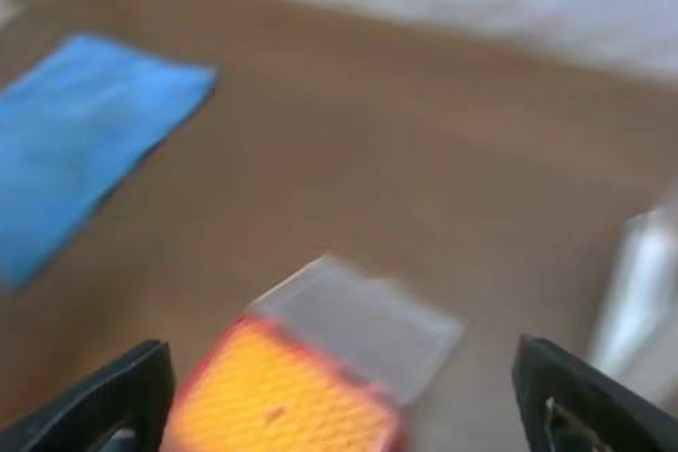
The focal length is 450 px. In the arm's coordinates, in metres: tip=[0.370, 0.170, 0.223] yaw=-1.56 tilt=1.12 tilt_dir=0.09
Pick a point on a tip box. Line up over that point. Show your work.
Tip box: at (299, 390)
Where the gripper would land: below the picture
Offset right in the picture ≈ -0.058 m
Offset up in the picture ≈ 0.034 m
Picture right, in the arm's axes = (cos(yaw), sin(yaw)) = (cos(-1.56), sin(-1.56)) = (0.011, -1.000)
Picture up, in the arm's axes = (-sin(yaw), cos(yaw)) = (1.000, 0.011)
Move = offset right × picture right + offset up × picture up = -0.058 × (0.011, -1.000) + 0.034 × (1.000, 0.011) = (0.033, 0.058) m
Target = tip + move = (0.370, 0.170) + (0.033, 0.058) = (0.403, 0.228) m
Distance to move = √(0.033² + 0.058²) = 0.067 m
Lined up before moving (within 0.02 m)? 0.067 ≥ 0.02, so no
